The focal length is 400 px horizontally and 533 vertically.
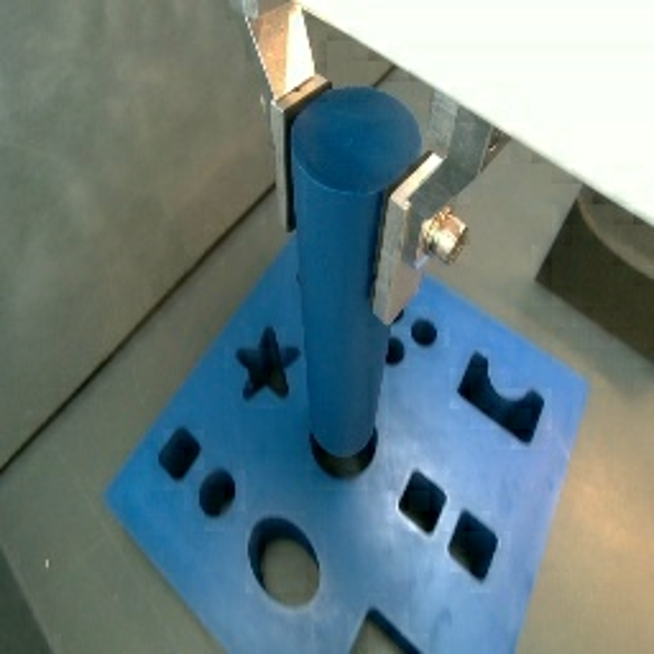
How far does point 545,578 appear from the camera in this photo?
261 mm

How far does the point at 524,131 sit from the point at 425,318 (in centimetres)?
22.2

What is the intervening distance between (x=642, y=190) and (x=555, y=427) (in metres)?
0.223

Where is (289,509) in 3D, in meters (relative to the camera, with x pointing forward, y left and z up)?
(0.237, 0.017, -0.080)

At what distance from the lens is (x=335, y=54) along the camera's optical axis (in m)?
0.455

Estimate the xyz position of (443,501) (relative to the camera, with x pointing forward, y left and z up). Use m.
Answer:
(0.242, -0.075, -0.079)

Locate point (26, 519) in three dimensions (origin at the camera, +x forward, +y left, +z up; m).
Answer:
(0.288, 0.213, -0.104)

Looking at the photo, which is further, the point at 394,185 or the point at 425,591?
the point at 425,591

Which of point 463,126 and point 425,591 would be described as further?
point 425,591

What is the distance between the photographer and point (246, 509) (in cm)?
23.8

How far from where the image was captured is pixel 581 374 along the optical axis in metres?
0.322

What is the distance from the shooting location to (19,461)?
1.008ft

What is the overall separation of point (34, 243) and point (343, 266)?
28.4 centimetres

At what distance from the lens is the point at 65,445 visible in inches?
12.25

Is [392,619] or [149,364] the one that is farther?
[149,364]

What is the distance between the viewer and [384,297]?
0.426 feet

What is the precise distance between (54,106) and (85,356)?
14.7cm

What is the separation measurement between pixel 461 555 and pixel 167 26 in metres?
0.390

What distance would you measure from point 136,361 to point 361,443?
0.218 m

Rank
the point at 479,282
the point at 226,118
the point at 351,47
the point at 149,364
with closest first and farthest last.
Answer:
1. the point at 149,364
2. the point at 479,282
3. the point at 226,118
4. the point at 351,47

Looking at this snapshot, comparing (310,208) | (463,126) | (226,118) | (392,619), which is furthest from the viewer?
(226,118)

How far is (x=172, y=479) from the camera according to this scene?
247 mm

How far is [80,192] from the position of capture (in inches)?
12.48
